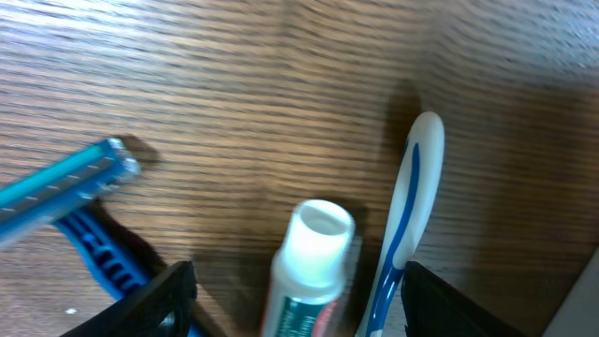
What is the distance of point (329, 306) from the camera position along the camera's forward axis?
88 millimetres

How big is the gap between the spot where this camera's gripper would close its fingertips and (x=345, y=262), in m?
0.022

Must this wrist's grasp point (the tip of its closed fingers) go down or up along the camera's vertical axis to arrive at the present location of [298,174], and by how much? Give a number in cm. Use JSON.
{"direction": "up", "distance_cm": 3.2}

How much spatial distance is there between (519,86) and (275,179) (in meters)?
0.074

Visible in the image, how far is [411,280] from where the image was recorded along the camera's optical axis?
87 millimetres

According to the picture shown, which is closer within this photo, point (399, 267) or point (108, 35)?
point (108, 35)

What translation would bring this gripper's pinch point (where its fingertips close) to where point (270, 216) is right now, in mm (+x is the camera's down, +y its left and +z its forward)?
(-19, 8, 1)

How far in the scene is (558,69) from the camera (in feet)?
0.274

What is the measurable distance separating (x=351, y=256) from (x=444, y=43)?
0.073 meters

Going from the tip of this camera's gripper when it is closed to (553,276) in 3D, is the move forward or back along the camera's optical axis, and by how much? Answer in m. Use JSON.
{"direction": "forward", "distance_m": 0.029}

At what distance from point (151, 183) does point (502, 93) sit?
103 mm

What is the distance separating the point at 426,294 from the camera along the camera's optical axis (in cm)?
7.7

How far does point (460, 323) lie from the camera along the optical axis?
61 millimetres

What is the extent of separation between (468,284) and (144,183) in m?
0.124

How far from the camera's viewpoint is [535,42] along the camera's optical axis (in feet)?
0.260

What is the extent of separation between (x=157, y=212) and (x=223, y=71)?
4.8 centimetres

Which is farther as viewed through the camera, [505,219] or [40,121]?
[505,219]

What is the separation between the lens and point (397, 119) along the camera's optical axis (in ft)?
0.281

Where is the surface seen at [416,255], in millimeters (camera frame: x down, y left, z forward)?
(31, -42, 110)

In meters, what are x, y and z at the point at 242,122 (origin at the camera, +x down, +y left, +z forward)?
(-0.013, 0.015, 0.081)

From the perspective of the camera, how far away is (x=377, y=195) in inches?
3.80

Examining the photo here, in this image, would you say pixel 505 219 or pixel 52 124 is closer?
pixel 52 124

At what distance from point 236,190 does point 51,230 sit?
0.058 meters

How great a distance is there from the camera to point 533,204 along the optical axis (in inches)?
4.14

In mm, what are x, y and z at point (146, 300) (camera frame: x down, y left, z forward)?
(29, 34, 67)
